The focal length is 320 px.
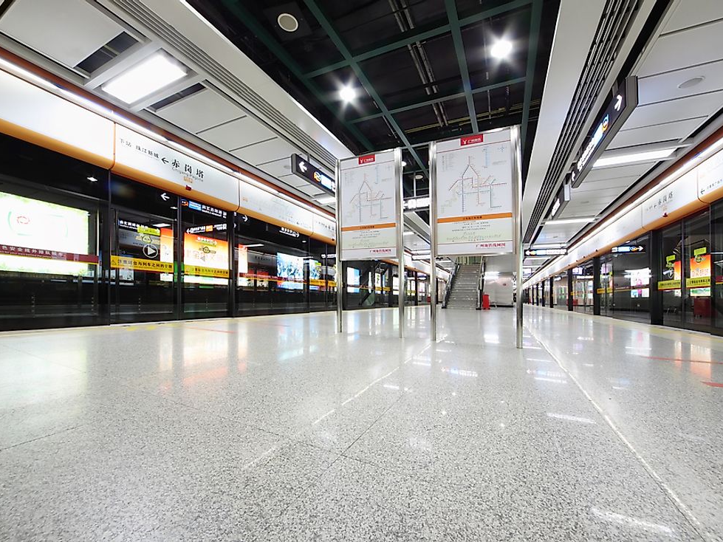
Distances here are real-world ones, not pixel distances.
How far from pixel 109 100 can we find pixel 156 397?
17.3 feet

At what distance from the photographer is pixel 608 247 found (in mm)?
10507

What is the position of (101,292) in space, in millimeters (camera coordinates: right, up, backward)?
(-4100, -335, -4957)

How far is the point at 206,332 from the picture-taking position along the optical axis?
4209 mm

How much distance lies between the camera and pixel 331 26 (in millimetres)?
3863

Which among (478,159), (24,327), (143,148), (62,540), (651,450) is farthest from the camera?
(143,148)

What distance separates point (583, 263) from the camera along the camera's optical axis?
13950 millimetres

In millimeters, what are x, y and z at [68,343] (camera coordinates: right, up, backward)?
(-2846, -708, -3046)

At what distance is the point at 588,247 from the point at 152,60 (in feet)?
47.6

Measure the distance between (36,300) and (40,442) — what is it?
4739mm

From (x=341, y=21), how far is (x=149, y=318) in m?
5.66

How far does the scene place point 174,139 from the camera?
6.03 m

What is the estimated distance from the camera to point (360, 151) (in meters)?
7.41

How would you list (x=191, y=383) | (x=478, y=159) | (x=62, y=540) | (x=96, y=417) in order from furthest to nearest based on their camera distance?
(x=478, y=159) > (x=191, y=383) > (x=96, y=417) > (x=62, y=540)

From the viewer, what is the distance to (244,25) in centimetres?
401

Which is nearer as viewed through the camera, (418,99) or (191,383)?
(191,383)

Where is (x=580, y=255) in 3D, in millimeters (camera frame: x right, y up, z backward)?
(9304, 668, -13781)

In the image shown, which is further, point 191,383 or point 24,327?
point 24,327

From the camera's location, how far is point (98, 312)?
486 cm

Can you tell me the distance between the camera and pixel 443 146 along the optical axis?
11.9 feet

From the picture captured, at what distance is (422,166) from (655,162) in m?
4.60

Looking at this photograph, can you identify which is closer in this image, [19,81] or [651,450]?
[651,450]

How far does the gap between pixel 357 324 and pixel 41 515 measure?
5.12 metres
